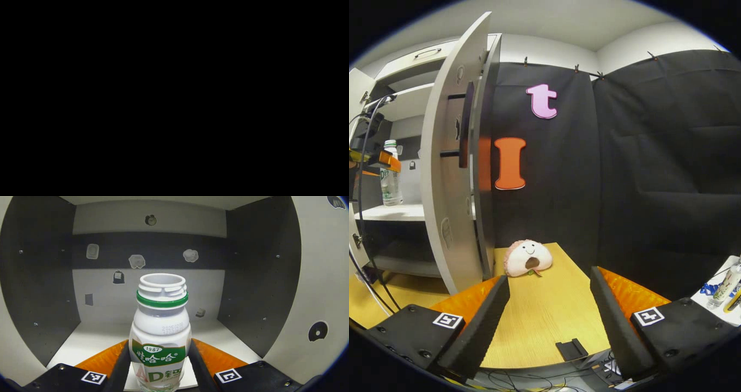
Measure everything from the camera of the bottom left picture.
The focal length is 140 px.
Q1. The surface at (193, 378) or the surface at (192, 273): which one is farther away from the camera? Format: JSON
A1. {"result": "surface at (192, 273)"}

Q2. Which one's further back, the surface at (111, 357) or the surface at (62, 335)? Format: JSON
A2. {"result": "surface at (62, 335)"}

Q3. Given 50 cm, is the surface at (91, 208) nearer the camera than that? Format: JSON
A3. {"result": true}

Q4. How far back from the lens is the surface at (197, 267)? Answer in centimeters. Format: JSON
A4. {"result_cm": 42.0}

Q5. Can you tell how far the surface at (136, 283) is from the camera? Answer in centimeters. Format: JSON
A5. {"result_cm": 39.2}

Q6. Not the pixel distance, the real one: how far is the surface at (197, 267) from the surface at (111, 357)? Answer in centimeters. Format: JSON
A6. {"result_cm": 38.0}

